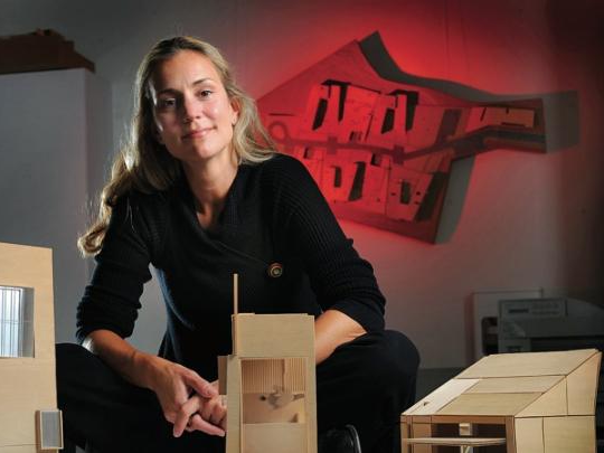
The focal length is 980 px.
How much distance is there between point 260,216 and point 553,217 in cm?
215

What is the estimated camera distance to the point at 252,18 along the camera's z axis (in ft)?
12.9

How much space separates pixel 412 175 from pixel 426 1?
68 centimetres

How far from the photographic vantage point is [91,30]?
4.05 meters

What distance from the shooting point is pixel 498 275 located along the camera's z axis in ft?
12.0

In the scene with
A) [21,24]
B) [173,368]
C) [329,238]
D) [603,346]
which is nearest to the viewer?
[173,368]

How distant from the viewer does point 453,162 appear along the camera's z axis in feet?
12.1

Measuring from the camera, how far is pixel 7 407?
3.93 feet

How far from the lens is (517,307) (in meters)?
3.55

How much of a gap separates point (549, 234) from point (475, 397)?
240 centimetres

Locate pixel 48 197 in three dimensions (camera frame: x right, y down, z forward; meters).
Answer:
(-0.98, -0.11, 3.78)

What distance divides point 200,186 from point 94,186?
2172 millimetres

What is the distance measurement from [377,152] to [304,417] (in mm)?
2613

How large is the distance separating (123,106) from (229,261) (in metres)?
2.39

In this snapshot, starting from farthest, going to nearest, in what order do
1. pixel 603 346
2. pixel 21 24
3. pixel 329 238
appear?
pixel 21 24 → pixel 603 346 → pixel 329 238

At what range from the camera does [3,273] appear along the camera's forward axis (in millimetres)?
1210

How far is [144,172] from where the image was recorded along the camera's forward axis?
1827 mm

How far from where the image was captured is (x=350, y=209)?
3755 millimetres

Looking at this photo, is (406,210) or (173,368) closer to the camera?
(173,368)

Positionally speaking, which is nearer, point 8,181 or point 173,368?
point 173,368

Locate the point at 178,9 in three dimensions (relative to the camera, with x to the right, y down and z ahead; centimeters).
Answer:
(-51, -89, 401)

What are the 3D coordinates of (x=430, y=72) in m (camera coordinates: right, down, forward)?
(0.49, -0.59, 3.75)
